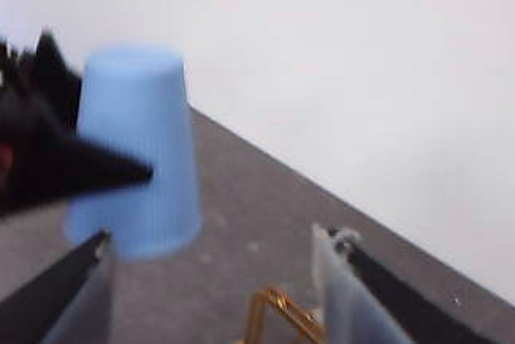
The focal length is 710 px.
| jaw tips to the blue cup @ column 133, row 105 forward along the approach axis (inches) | 9.4 |
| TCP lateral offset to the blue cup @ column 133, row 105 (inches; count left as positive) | +2.0 |
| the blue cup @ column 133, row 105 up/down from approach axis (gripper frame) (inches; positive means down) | +2.3 |
